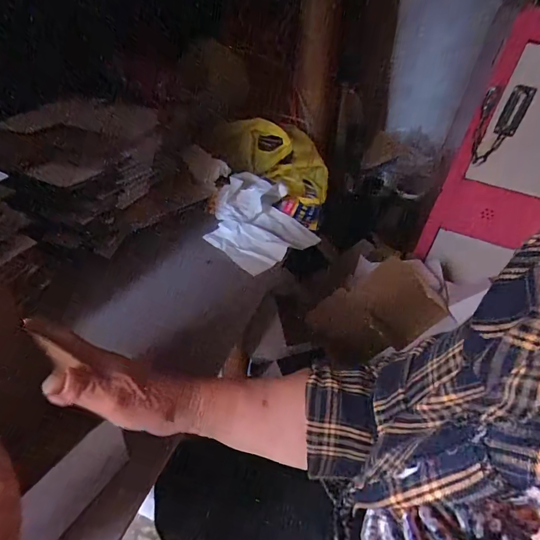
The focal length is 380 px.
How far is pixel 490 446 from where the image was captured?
168 mm

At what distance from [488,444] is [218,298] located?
61.4 centimetres

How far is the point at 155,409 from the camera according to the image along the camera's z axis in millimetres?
275

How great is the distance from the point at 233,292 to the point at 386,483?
574 mm

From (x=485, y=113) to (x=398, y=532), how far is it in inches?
31.91

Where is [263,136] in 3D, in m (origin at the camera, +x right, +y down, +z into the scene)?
(-0.012, -0.272, 0.769)

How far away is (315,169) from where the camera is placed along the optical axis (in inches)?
32.26

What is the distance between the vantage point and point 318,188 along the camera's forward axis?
80.1cm

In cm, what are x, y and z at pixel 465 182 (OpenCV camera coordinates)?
(43.1, -19.3, 83.2)

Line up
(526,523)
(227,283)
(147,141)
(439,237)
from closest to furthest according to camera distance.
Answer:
1. (526,523)
2. (147,141)
3. (227,283)
4. (439,237)

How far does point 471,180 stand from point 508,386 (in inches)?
30.43

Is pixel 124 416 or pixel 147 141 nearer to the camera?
pixel 124 416

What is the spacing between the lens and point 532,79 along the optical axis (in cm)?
70.8

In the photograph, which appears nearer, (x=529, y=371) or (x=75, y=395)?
(x=529, y=371)

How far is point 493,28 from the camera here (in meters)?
0.62

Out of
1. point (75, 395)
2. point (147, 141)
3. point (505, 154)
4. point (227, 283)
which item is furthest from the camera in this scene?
point (505, 154)

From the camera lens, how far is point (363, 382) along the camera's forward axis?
0.33 m

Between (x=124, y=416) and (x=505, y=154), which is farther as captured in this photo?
(x=505, y=154)

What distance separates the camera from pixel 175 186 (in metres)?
0.67

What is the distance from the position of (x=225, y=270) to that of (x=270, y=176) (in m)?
0.24

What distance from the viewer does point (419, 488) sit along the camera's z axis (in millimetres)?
186

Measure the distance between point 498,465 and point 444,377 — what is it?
0.09 meters

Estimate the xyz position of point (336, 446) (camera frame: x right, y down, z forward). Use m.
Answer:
(0.054, 0.144, 0.308)
